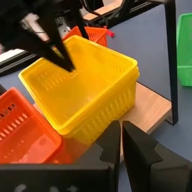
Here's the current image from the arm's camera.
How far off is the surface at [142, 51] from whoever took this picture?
38.0 centimeters

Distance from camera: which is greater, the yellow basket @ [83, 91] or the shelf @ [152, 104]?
the yellow basket

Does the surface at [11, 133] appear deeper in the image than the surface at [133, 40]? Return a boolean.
false

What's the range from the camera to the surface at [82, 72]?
29.9 centimeters

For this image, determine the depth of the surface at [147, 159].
6.0 centimeters

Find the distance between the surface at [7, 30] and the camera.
17.1 centimeters

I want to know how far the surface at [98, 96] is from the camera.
17.2 centimeters

